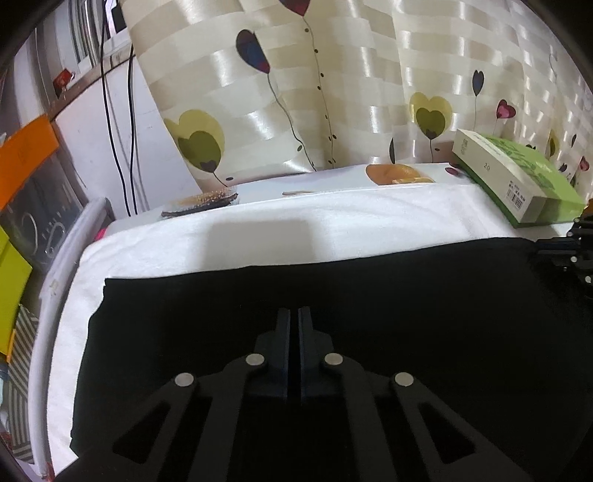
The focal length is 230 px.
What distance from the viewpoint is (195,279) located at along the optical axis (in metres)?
0.149

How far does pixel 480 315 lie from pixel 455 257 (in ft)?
0.156

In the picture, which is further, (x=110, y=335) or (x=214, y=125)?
(x=214, y=125)

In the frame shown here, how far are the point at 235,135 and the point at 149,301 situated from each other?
0.511ft

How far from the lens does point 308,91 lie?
0.689ft

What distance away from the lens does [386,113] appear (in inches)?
7.83

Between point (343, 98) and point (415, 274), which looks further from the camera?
point (343, 98)

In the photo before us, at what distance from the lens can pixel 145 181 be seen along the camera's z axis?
31.1cm

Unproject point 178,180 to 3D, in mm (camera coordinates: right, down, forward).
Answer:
(-185, -122, 324)

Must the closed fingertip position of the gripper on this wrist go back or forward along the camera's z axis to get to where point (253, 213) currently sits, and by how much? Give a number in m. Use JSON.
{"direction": "forward", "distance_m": 0.054}

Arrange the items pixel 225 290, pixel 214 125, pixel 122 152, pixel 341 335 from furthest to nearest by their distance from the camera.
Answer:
1. pixel 122 152
2. pixel 214 125
3. pixel 225 290
4. pixel 341 335

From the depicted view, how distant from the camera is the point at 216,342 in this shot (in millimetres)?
119

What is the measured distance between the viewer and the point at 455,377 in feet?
0.291

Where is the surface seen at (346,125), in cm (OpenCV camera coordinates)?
(5.8, -14.1, 21.3)

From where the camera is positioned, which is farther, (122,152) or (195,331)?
(122,152)

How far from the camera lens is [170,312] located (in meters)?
0.133

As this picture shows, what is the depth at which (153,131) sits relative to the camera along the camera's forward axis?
0.822 ft

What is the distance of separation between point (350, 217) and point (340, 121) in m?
0.124

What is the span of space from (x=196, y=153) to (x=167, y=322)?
0.156 metres

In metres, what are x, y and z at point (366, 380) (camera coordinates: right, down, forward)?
(0.025, 0.042, 0.065)

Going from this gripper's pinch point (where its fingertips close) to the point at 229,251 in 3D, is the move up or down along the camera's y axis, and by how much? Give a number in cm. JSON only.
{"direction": "up", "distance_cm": 3.8}

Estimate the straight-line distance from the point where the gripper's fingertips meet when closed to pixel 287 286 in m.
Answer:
0.018

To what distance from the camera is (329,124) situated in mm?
228

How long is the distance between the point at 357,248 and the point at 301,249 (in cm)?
3.9

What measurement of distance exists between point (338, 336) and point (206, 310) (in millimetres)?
81

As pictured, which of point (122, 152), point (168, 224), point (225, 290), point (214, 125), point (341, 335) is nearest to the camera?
point (341, 335)

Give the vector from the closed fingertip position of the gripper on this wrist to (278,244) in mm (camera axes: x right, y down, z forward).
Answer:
(-10, -42, 31)
